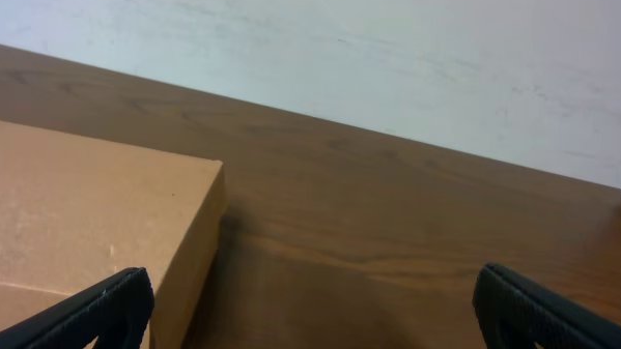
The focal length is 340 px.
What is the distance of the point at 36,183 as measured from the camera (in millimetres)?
202

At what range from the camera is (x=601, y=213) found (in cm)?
53.3

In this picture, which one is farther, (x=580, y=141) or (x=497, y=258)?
(x=580, y=141)

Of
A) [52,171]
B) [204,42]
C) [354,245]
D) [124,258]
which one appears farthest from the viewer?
[204,42]

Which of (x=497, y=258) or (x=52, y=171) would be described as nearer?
(x=52, y=171)

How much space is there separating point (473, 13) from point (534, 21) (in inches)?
3.68

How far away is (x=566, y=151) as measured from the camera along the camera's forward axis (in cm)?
60.4

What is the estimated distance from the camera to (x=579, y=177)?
62.7 centimetres

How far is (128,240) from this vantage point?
18.0 cm

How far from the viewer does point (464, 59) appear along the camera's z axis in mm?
542

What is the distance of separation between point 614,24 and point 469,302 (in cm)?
49.3

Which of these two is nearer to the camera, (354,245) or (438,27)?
(354,245)

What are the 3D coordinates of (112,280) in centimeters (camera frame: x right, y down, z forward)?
(-4.9, 2.6, 8.3)

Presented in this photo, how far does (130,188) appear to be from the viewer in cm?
21.4

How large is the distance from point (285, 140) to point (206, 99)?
0.18 metres

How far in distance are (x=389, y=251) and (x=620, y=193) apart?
1.790 ft

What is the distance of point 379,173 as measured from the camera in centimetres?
50.1

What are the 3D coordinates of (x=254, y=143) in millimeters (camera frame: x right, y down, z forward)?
(-83, -47, 502)

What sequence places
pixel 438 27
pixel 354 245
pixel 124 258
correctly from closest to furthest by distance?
pixel 124 258, pixel 354 245, pixel 438 27

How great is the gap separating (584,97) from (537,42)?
0.433 ft

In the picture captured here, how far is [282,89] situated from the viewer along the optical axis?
0.59 metres

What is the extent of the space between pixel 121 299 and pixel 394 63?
55.2 cm

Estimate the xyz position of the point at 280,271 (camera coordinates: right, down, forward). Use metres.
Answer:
(-0.028, 0.091, 0.314)
